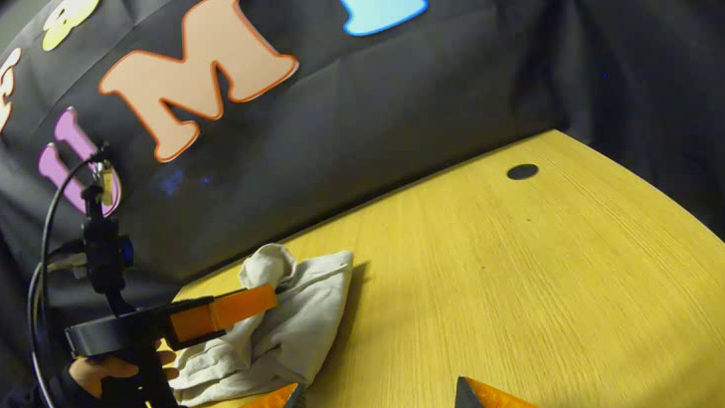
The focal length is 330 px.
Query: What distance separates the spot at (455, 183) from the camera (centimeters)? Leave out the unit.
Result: 57.6
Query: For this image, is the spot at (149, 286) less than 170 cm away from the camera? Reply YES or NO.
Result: YES
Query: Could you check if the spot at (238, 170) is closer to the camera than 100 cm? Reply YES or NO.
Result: YES
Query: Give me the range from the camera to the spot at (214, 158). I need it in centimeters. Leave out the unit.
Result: 62.8
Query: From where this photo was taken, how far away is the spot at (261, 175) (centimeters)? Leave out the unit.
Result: 65.6
